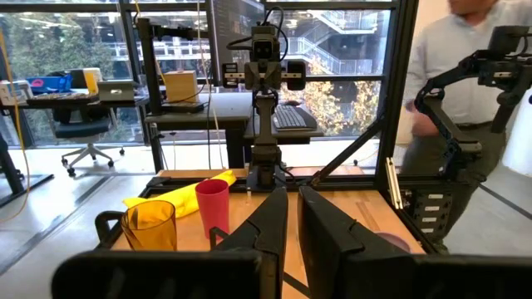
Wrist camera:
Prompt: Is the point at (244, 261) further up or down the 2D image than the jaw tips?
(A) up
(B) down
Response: B

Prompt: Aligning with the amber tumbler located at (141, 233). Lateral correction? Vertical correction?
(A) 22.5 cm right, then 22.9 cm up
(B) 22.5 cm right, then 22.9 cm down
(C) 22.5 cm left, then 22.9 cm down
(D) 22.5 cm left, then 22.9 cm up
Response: C

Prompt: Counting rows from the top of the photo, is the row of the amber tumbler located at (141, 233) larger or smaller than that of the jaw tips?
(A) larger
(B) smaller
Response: A

